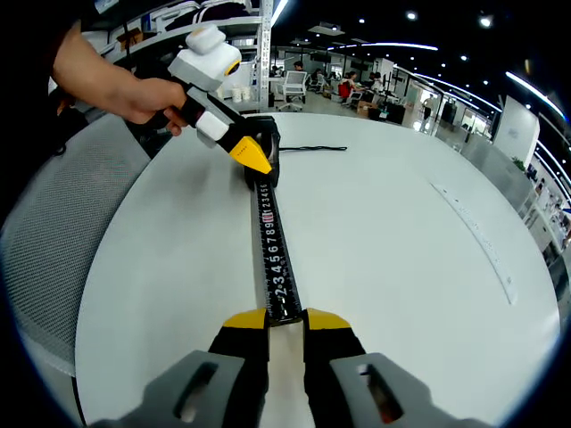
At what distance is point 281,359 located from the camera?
11.2 centimetres

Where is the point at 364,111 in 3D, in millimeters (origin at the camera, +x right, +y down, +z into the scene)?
(1780, -2597, 3657)

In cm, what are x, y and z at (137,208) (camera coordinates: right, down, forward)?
(-22.6, -1.9, 21.6)

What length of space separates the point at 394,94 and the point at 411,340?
19.055ft

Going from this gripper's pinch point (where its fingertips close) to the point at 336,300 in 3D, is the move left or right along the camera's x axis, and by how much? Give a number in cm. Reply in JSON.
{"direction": "right", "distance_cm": 3.7}

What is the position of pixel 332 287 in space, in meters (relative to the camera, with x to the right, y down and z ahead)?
(0.039, 0.059, 0.158)

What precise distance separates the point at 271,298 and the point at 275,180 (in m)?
0.157

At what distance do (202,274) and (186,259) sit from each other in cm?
2.6

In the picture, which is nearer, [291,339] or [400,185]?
[291,339]

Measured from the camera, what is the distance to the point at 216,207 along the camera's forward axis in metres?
0.223

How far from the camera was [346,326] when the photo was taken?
0.081 meters

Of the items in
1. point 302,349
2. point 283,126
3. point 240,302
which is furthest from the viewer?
point 283,126

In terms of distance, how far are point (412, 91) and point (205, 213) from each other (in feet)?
20.704

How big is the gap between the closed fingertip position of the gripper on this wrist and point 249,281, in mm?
52

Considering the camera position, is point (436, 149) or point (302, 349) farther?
point (436, 149)

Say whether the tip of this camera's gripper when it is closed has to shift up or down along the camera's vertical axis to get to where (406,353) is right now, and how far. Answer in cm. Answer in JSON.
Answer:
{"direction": "down", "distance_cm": 5.3}

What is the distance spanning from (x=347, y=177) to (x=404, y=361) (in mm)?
263

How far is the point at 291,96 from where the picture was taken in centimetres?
385.7

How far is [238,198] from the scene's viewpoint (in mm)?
237

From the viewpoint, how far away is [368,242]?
0.644 feet

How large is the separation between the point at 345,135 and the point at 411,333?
0.461 metres

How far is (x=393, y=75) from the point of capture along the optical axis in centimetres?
363.9

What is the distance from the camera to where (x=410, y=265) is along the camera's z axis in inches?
6.87

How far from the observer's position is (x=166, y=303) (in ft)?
0.435

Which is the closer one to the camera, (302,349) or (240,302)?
(302,349)

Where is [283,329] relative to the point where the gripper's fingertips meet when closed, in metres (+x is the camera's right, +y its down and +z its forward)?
(-0.008, 0.023, 0.005)

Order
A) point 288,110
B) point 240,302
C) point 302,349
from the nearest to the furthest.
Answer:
point 302,349, point 240,302, point 288,110
